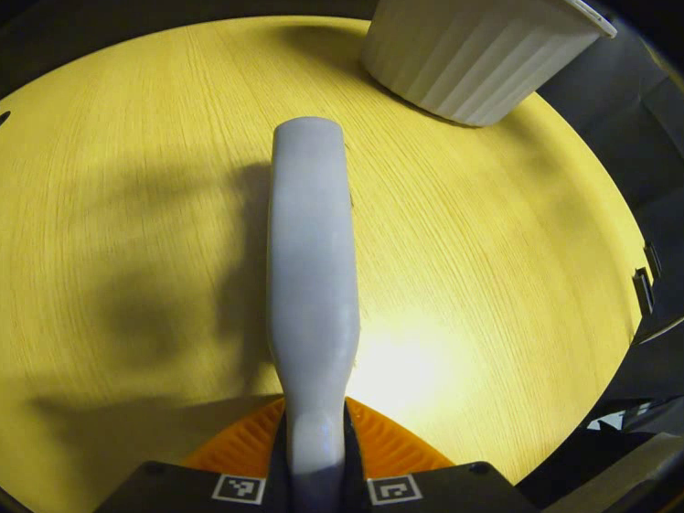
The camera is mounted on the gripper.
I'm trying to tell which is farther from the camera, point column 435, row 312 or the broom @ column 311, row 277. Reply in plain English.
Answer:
My answer is point column 435, row 312.
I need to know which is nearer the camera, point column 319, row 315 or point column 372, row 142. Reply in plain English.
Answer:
Point column 319, row 315 is nearer.
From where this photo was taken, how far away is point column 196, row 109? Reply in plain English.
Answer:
Roughly 17.0 cm from the viewpoint.
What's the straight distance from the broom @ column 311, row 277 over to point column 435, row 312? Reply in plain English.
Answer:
Best guess: 11.3 cm.
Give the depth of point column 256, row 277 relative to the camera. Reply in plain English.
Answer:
I'd estimate 15.0 cm.
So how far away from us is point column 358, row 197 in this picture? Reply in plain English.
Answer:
Its depth is about 18.1 cm.
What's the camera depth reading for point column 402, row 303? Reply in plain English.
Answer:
Estimated at 16.8 cm.
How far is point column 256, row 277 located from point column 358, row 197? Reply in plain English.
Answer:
It's about 8.5 cm.
